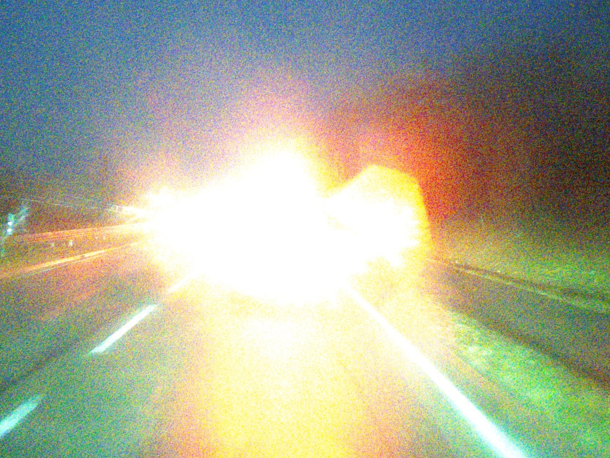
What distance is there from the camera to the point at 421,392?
6.63m

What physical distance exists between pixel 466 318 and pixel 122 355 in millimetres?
4646

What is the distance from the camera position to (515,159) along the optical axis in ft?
79.5

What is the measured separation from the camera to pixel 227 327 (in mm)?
9860

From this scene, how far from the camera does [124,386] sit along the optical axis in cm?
653

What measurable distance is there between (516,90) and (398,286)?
14.0 m

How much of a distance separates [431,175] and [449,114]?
359 cm

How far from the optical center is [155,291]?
1392 centimetres

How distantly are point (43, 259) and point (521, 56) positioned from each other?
15.7m

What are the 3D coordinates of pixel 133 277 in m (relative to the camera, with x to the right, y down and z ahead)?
(-3.96, 1.06, 16.78)

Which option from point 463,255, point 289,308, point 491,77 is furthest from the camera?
point 491,77

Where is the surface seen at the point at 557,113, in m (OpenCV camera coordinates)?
(7.86, -3.42, 22.65)

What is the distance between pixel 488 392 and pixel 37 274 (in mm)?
12728

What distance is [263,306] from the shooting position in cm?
1123

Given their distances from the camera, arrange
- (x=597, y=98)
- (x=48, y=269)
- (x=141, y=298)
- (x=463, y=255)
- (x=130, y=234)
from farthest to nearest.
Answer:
(x=130, y=234) → (x=463, y=255) → (x=597, y=98) → (x=48, y=269) → (x=141, y=298)

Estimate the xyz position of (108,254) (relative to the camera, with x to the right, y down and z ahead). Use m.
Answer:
(-6.56, 0.80, 24.30)

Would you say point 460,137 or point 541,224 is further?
point 460,137

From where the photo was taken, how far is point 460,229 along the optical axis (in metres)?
32.2

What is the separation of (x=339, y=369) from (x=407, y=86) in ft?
117

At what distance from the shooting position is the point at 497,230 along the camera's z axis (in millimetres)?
26621

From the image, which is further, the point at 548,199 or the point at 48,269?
the point at 548,199

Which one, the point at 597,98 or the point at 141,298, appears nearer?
the point at 141,298

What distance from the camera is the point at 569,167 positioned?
2208 cm
